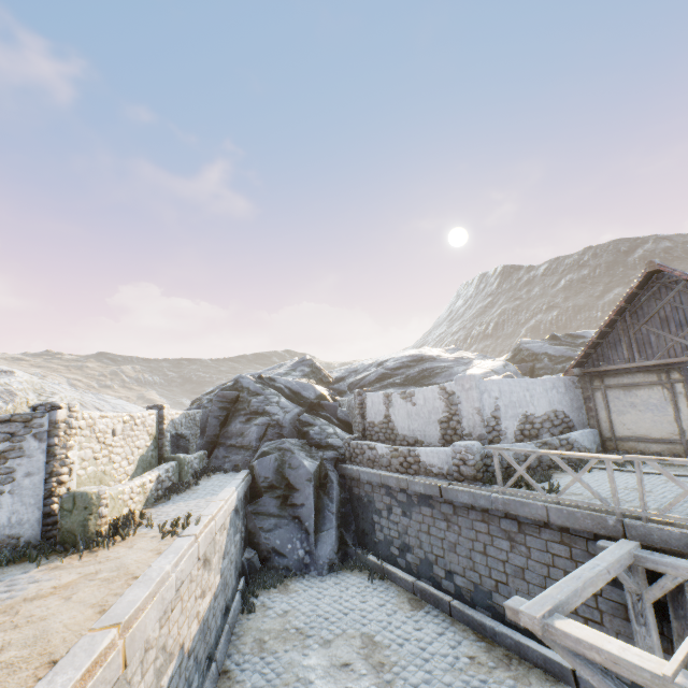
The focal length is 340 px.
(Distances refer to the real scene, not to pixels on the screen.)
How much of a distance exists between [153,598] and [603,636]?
596 centimetres

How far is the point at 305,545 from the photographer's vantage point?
12984 mm

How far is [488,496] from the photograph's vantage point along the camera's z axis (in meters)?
8.91

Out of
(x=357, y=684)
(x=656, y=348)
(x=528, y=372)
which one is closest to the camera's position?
(x=357, y=684)

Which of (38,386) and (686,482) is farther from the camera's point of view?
(38,386)

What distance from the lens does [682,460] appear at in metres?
5.89

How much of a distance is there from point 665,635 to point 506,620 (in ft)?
10.5

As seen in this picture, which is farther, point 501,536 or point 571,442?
point 571,442

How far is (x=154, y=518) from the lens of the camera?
926 centimetres

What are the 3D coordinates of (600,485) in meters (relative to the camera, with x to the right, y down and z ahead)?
(6.59, 3.63, 8.84)

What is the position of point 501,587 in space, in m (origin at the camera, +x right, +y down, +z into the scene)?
(3.86, 5.97, 8.44)

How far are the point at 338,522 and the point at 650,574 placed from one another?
975 centimetres

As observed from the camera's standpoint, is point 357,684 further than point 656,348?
No

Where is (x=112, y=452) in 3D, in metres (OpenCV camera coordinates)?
(-7.00, 3.26, 10.39)

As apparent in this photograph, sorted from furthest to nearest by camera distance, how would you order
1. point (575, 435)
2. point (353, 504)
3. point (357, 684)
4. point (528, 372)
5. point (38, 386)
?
point (528, 372) > point (38, 386) > point (353, 504) > point (575, 435) > point (357, 684)

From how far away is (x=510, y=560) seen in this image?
839cm

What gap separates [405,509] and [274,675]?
5.65 m

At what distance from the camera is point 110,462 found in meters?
10.2

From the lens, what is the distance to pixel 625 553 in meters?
5.66

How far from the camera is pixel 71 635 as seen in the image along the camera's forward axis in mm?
4352

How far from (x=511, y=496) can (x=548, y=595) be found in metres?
4.10

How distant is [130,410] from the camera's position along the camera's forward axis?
69.5 ft

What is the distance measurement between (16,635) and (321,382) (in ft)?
75.2
